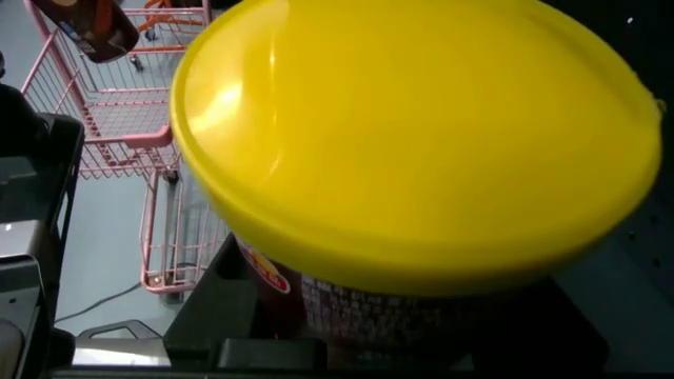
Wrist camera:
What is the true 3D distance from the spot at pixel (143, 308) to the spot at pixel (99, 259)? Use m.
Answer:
I'd say 0.284 m.
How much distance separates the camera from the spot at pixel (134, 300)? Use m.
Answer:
Close to 1.127 m.
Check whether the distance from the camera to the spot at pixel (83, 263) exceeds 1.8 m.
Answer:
no
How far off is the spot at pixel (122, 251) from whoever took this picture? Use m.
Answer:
It's roughly 1.233 m from the lens.
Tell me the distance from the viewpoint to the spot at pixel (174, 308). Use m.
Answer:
It's 1.106 m away.
